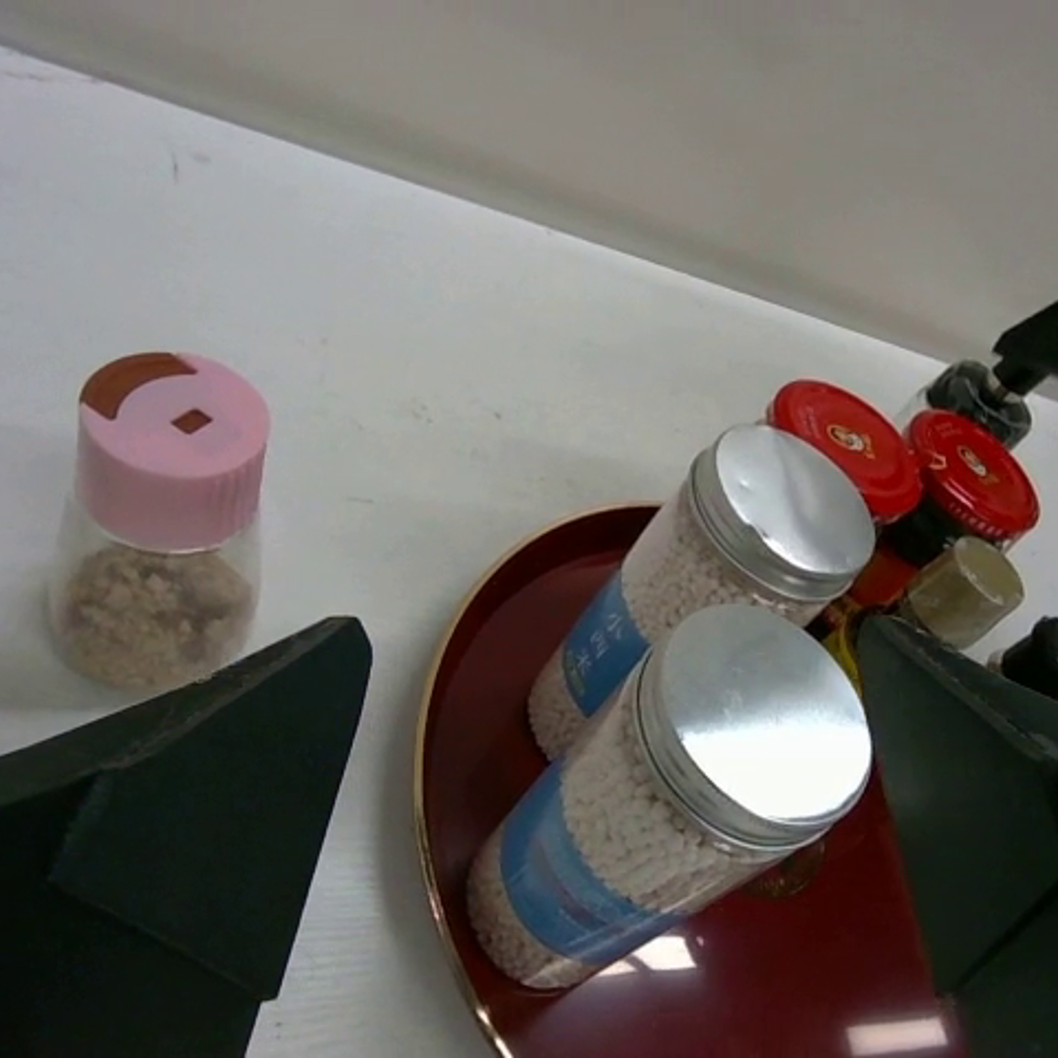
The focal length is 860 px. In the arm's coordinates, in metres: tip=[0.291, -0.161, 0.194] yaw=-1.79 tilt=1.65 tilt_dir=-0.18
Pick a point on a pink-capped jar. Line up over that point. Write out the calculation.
Pink-capped jar: pixel (155, 578)
Where the gripper would land: (355, 958)
Offset right in the picture ≈ -0.089 m
Offset up in the picture ≈ 0.070 m
Picture right, in the arm's axes = (cos(yaw), sin(yaw)) = (cos(-1.79), sin(-1.79)) = (-0.217, -0.976)
Picture up, in the arm's axes = (-sin(yaw), cos(yaw)) = (0.976, -0.217)
Move = offset right × picture right + offset up × picture up = -0.089 × (-0.217, -0.976) + 0.070 × (0.976, -0.217) = (0.088, 0.072) m
Target = tip + move = (0.291, -0.161) + (0.088, 0.072) = (0.379, -0.089) m
Distance to move = √(0.088² + 0.072²) = 0.114 m
Lined up to begin with (within 0.02 m)? 0.114 ≥ 0.02, so no
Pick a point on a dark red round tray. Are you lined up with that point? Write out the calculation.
Dark red round tray: pixel (816, 970)
Where the gripper would land: (355, 958)
Offset right in the picture ≈ 0.175 m
Offset up in the picture ≈ 0.020 m
Picture right, in the arm's axes = (cos(yaw), sin(yaw)) = (cos(-1.79), sin(-1.79)) = (-0.217, -0.976)
Picture up, in the arm's axes = (-sin(yaw), cos(yaw)) = (0.976, -0.217)
Move = offset right × picture right + offset up × picture up = 0.175 × (-0.217, -0.976) + 0.020 × (0.976, -0.217) = (-0.018, -0.175) m
Target = tip + move = (0.291, -0.161) + (-0.018, -0.175) = (0.273, -0.336) m
Distance to move = √((-0.018)² + (-0.175)²) = 0.176 m
Lined up (within 0.02 m)? 0.176 ≥ 0.02, so no
